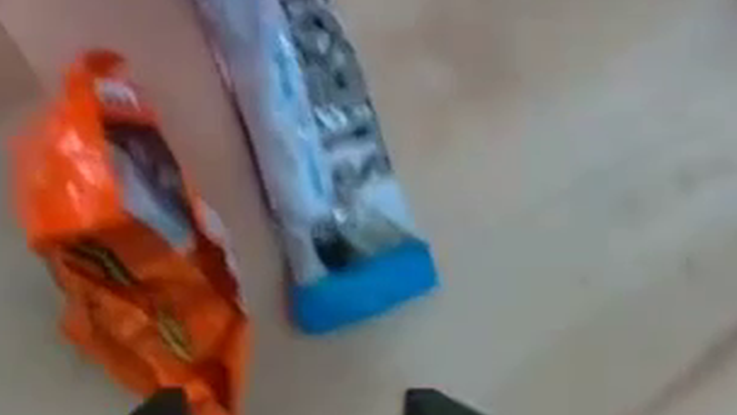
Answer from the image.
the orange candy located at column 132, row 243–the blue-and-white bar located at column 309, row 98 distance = 52 mm.
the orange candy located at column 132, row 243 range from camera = 140 mm.
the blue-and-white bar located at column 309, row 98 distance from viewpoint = 171 mm.
